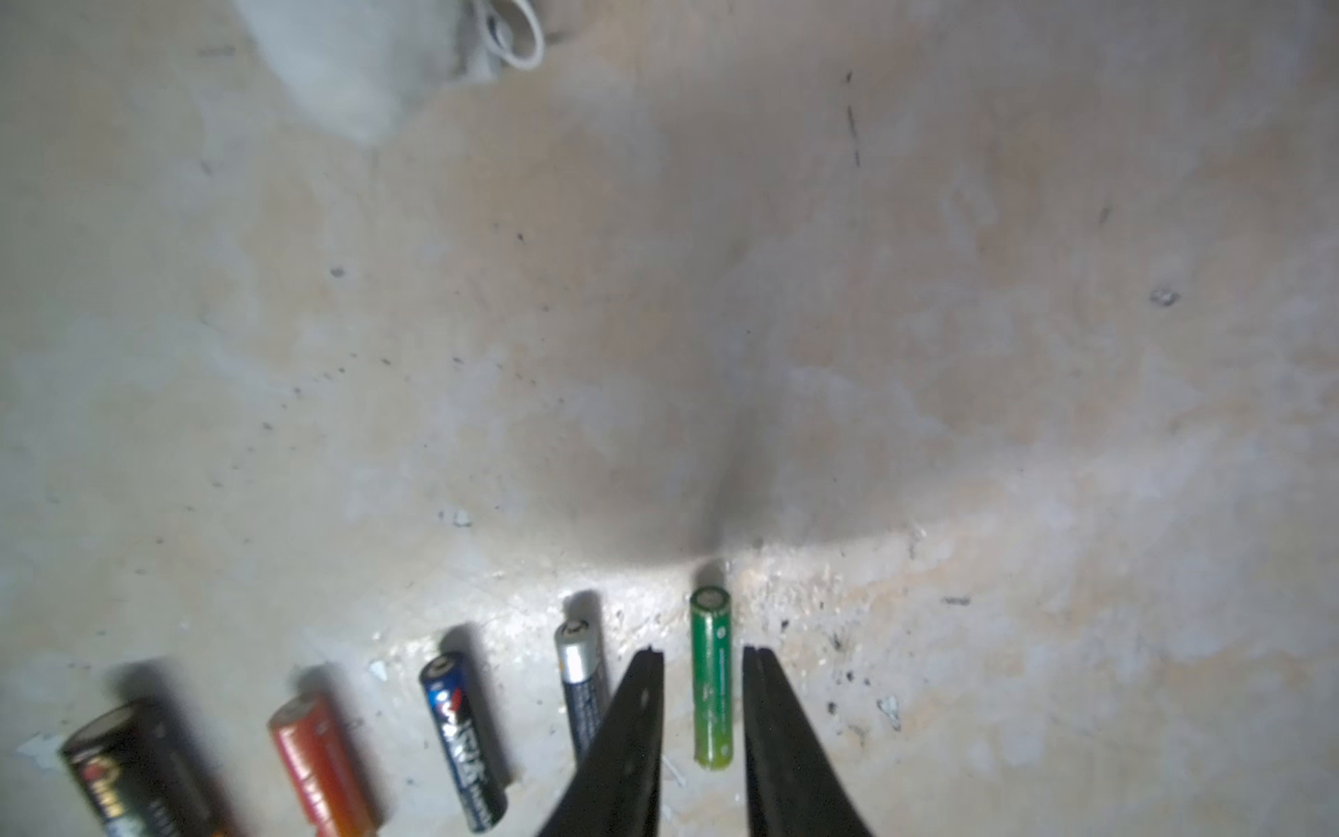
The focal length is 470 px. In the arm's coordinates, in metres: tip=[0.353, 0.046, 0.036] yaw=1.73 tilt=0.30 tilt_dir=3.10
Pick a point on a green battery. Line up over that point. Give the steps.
Green battery: at (710, 689)
Spot straight below the gripper: (698, 633)
Offset right in the image ≈ 0.004 m
Offset up in the image ≈ -0.015 m
Image right, in the arm's axes = (cos(yaw), sin(yaw)) = (cos(1.73), sin(1.73)) = (-0.159, 0.987)
Image up, in the arm's axes = (-sin(yaw), cos(yaw)) = (-0.987, -0.159)
Move = offset right · image right + offset up · image up = 0.004 · (-0.159, 0.987) + (-0.015) · (-0.987, -0.159) = (0.014, 0.006) m
New position = tip + move = (0.353, 0.046) + (0.014, 0.006) = (0.367, 0.052) m
Length of the move = √(0.014² + 0.006²) = 0.015 m
Lined up before moving (within 0.02 m)? 0.015 < 0.02, so yes
